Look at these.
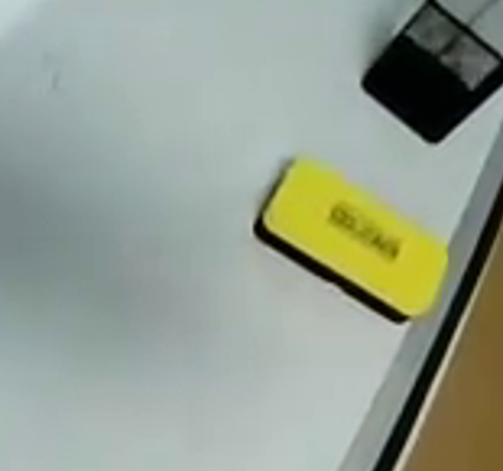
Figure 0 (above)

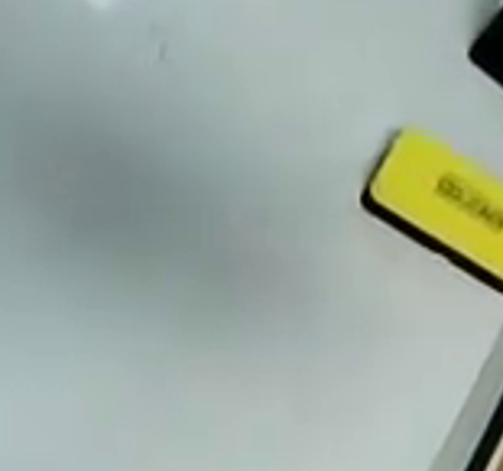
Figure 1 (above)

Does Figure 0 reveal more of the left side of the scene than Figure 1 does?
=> no
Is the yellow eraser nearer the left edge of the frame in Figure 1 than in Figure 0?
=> no
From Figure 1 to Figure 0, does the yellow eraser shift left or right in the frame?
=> left
